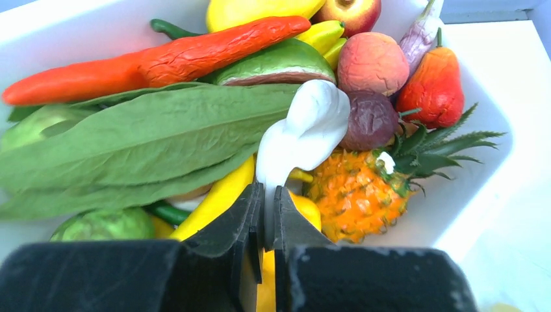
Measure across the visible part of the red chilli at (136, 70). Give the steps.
Actual size: about 22.2 cm
Edge pixels: (5, 102), (306, 30)
Size in the image = sqrt((306 - 5)^2 + (102 - 30)^2) = 309 px
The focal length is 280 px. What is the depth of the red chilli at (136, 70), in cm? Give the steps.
Depth = focal length * actual size / size in the image = 280 * 22.2 / 309 = 20.1 cm
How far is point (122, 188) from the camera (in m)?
0.217
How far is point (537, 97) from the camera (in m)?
0.513
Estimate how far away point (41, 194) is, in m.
0.201
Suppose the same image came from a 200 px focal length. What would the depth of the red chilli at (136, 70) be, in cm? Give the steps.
Depth = focal length * actual size / size in the image = 200 * 22.2 / 309 = 14.4 cm
